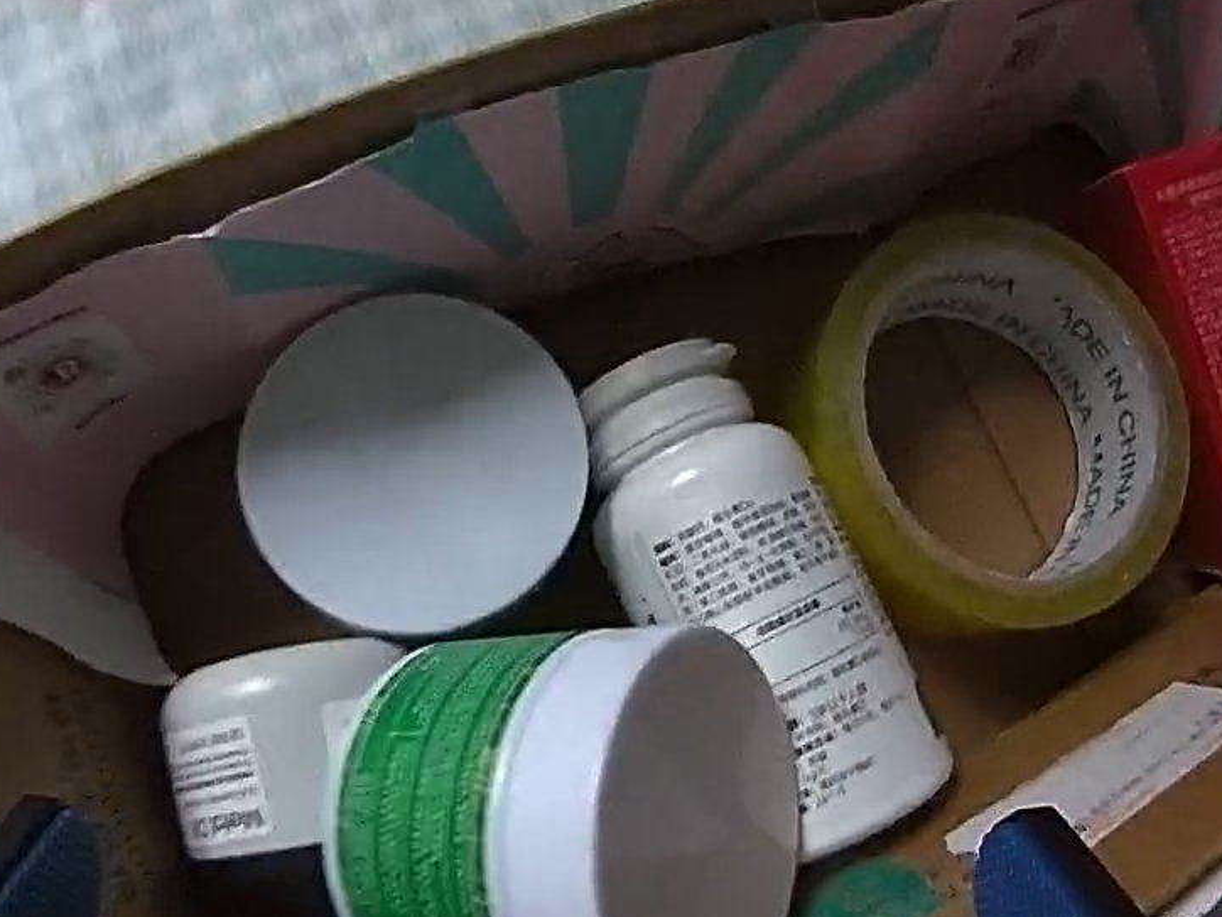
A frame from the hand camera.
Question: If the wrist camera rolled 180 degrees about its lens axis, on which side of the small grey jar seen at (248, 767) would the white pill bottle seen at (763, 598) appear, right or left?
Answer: left

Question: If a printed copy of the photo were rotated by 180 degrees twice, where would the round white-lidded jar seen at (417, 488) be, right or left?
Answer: left

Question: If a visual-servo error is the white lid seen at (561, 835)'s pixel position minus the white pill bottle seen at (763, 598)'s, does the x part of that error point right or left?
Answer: left

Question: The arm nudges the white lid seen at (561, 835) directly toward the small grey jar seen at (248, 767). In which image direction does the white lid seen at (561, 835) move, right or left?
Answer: left

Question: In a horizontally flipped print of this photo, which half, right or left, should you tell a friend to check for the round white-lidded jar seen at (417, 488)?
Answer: right

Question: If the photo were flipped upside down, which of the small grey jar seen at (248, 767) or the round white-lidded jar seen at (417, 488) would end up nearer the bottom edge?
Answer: the round white-lidded jar

